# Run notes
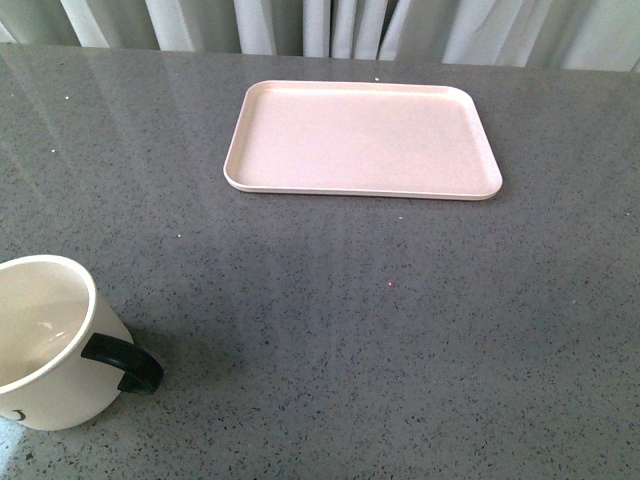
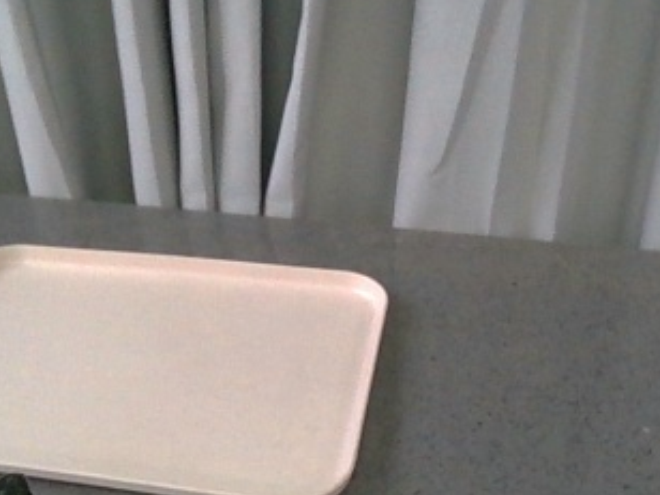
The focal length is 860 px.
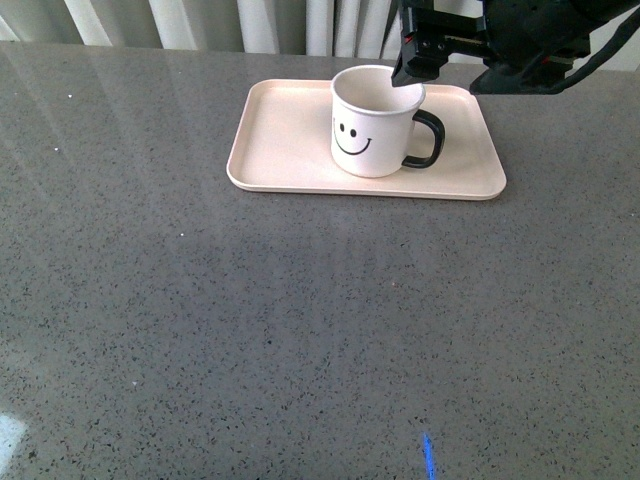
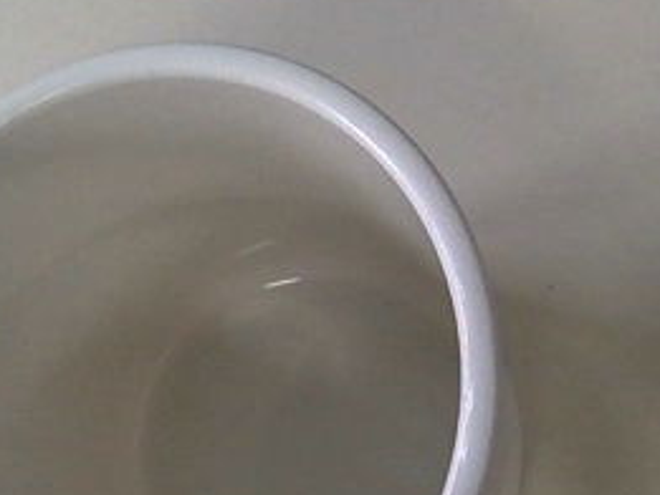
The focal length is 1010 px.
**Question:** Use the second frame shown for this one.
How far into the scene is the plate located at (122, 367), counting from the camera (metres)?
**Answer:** Roughly 0.525 m.

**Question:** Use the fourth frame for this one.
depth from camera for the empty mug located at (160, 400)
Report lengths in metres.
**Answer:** It's 0.219 m away.

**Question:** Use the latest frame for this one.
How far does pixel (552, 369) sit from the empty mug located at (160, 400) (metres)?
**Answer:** Around 0.084 m, point to point.

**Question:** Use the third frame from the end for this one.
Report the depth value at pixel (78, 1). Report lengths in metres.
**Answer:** That's 0.684 m.

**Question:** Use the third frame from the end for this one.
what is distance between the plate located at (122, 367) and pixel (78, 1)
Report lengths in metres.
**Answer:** Approximately 0.320 m.

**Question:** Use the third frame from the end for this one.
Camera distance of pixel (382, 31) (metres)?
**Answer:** Close to 0.640 m.

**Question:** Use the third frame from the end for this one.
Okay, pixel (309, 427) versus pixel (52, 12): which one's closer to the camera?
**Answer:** Pixel (309, 427), I think.

